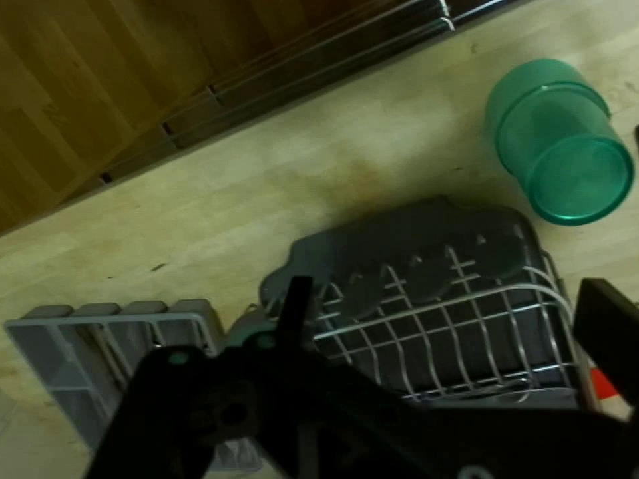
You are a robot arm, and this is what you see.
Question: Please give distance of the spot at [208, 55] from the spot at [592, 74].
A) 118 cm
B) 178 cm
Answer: A)

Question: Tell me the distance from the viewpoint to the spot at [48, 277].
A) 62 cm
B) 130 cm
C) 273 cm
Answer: A)

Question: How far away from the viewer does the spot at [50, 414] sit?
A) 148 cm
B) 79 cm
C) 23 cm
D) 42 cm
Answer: B)

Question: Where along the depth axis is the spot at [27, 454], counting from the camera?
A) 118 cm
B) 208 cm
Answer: B)

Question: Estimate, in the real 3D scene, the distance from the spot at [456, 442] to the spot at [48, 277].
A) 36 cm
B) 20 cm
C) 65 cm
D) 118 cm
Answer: C)

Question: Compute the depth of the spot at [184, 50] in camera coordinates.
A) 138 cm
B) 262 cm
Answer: A)

